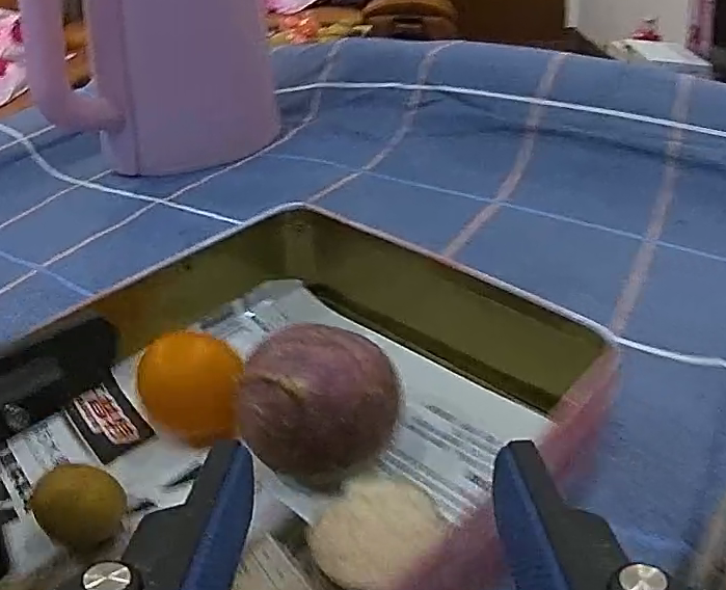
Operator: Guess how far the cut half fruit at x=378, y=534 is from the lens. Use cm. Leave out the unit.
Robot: 14.3
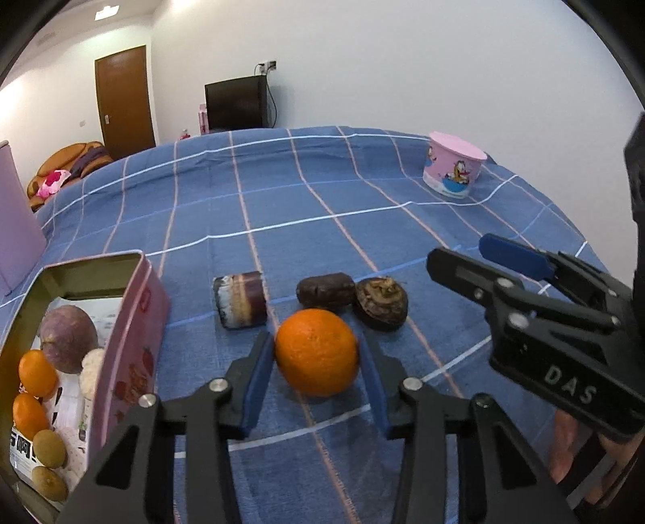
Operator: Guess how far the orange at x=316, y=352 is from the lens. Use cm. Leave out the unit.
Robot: 10.4
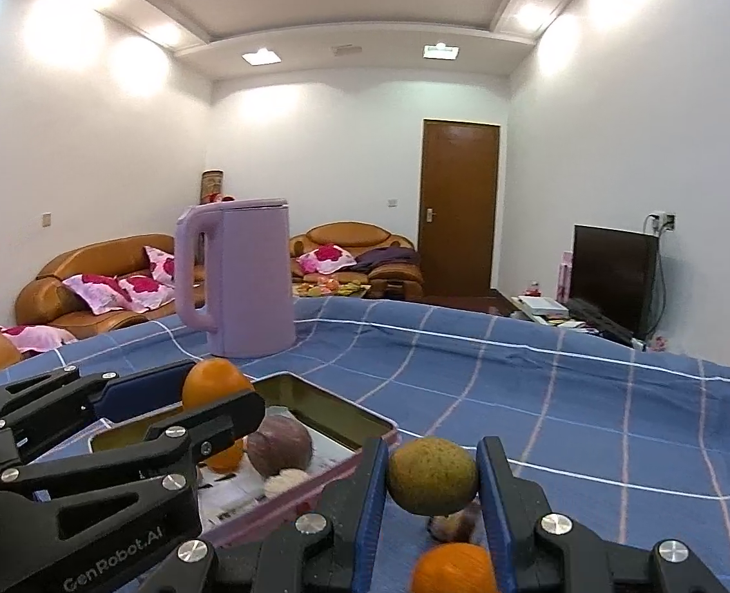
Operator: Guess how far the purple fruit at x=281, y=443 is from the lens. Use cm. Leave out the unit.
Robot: 25.2
